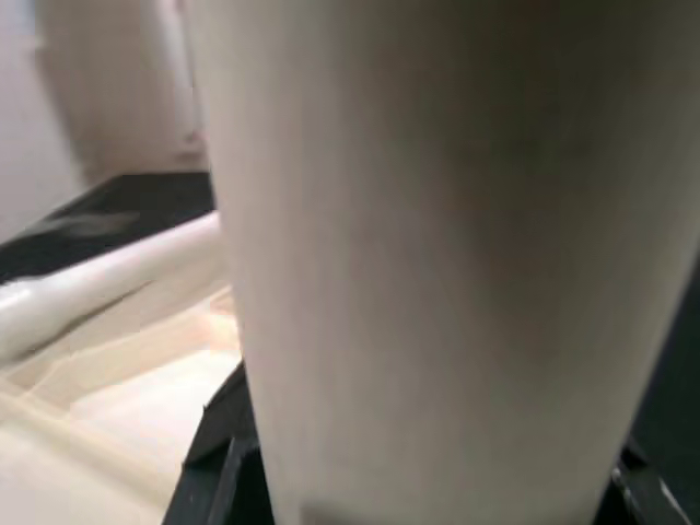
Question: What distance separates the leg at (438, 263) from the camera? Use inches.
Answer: 1.7

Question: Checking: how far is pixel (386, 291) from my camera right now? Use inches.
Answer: 1.8

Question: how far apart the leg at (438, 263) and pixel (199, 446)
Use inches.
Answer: 1.7

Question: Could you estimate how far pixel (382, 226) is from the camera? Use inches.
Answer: 1.7

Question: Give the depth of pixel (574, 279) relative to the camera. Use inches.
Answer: 1.7

